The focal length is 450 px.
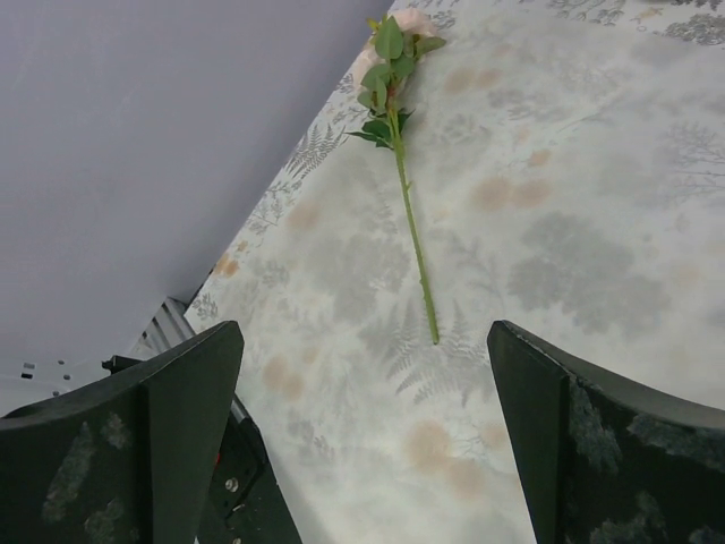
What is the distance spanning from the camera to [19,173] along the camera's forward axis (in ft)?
1.873

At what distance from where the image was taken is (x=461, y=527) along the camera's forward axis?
0.317 meters

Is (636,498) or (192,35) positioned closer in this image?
(636,498)

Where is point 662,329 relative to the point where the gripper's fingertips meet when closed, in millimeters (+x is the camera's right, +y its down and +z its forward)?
(199, 16, 144)

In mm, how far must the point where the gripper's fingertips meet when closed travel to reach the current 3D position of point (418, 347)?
264

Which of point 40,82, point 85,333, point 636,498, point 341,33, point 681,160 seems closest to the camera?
point 636,498

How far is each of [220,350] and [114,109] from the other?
2.020 feet

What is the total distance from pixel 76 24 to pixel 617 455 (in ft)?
2.335

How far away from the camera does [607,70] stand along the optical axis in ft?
1.330

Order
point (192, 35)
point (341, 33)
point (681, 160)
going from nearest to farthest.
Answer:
1. point (681, 160)
2. point (192, 35)
3. point (341, 33)

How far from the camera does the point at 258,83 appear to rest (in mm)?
699

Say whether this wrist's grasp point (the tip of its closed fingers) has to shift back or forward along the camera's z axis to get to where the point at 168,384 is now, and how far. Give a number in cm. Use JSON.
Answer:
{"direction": "back", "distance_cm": 5.2}

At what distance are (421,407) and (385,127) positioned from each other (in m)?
0.337

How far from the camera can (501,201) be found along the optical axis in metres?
0.416

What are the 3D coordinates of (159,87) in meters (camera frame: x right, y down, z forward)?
(-0.295, -0.268, 0.624)

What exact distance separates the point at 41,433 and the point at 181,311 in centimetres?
71.5

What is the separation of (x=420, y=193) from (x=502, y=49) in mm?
195

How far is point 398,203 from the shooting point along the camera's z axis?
50.0cm

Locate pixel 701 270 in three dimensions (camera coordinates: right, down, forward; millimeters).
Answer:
(224, -4, 294)

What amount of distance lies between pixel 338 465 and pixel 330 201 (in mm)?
322

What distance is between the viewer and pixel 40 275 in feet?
2.064

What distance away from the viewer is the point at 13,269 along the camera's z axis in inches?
23.89

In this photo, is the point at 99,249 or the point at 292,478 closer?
the point at 292,478

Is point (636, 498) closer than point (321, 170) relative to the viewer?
Yes

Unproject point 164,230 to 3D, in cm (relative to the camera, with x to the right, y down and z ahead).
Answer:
(-32.3, -7.4, 70.6)

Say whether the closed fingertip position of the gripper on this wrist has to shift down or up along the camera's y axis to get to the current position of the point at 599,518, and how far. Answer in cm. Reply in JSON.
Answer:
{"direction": "down", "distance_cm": 2.5}

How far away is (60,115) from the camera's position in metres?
0.572
